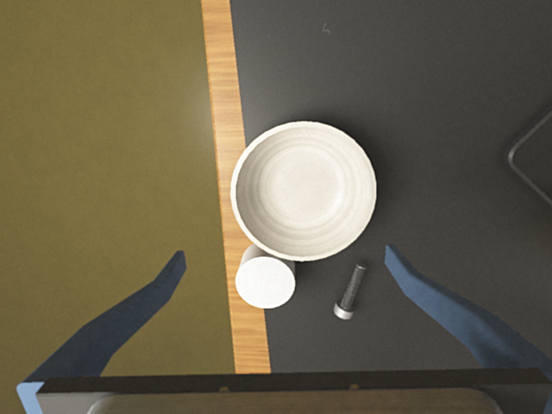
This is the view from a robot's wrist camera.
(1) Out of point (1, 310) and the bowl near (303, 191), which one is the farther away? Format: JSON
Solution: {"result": "point (1, 310)"}
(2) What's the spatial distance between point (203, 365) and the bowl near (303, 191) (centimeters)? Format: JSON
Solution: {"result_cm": 129.6}
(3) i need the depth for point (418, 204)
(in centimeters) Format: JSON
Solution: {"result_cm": 22.5}
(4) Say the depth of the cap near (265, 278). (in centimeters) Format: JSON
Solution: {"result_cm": 21.9}
